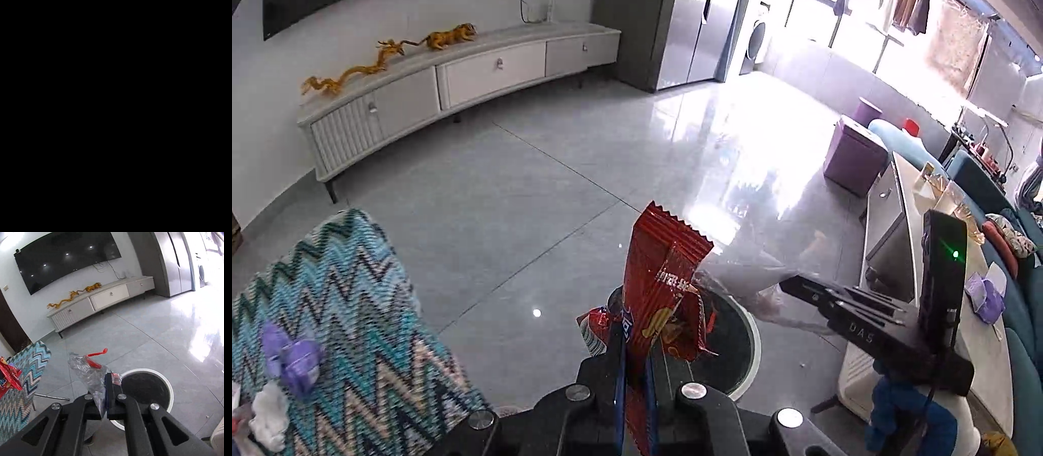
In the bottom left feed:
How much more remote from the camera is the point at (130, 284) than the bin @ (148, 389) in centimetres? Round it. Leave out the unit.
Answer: 100
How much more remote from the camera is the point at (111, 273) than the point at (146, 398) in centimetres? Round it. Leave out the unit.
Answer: 104
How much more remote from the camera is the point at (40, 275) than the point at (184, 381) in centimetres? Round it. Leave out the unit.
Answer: 48
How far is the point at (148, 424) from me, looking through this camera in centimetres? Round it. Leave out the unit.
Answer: 6
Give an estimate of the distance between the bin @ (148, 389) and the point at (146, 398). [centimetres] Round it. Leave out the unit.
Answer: 6
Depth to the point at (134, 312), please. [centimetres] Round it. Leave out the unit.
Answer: 138
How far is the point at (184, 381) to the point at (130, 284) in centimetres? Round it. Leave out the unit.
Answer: 147
